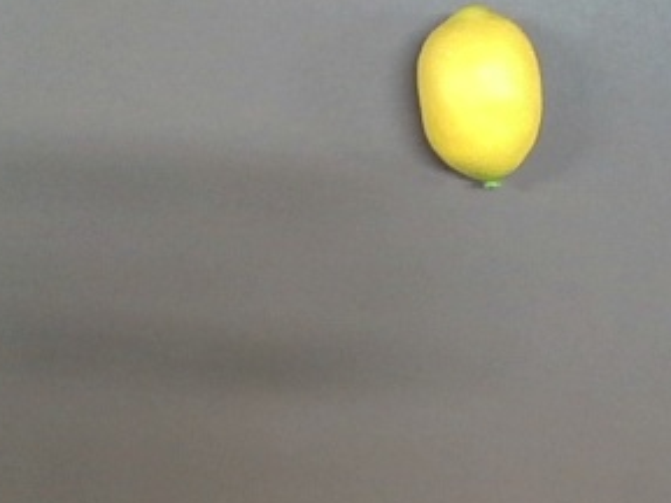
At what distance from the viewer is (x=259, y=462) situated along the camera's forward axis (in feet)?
1.855

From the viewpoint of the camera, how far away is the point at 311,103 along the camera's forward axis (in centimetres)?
51.8

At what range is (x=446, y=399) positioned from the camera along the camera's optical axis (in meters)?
0.545

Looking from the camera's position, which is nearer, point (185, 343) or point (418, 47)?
point (418, 47)

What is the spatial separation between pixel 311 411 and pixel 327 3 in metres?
0.236

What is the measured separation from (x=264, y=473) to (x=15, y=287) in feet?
0.625

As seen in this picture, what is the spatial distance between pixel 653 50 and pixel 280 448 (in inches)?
12.51

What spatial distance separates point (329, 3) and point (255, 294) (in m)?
0.169

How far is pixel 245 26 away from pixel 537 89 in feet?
0.530

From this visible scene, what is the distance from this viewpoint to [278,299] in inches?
21.37

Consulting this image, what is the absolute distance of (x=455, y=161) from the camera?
19.13 inches

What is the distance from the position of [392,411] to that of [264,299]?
0.342 feet

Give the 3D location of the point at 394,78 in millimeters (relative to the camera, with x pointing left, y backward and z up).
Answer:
(-33, -510, 94)

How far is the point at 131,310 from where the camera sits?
553mm

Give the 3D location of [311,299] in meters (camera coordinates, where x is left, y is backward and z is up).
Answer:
(0.014, -0.541, -0.029)

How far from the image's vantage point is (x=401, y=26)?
50.5 centimetres

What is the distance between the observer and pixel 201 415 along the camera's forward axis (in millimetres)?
563

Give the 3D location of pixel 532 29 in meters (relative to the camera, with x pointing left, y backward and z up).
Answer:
(-0.106, -0.497, 0.118)

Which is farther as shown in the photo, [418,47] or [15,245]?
[15,245]

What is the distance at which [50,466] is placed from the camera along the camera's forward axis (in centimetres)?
58.1
